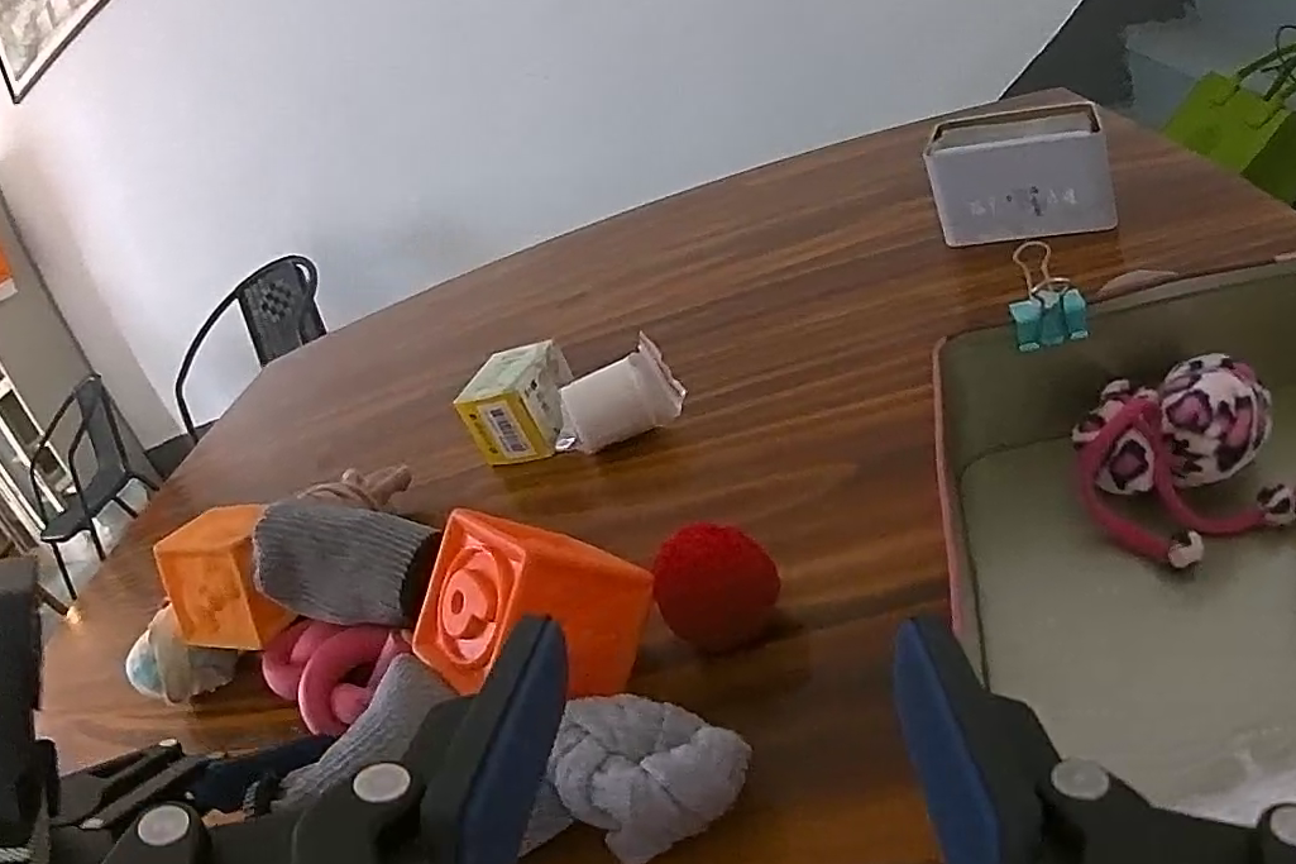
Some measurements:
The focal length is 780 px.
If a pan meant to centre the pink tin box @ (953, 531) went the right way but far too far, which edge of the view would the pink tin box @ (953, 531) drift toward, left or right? Left
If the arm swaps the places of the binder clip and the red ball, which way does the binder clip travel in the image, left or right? Left
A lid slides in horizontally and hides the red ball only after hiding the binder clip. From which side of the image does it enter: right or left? Right
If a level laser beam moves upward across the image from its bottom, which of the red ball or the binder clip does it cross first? The red ball
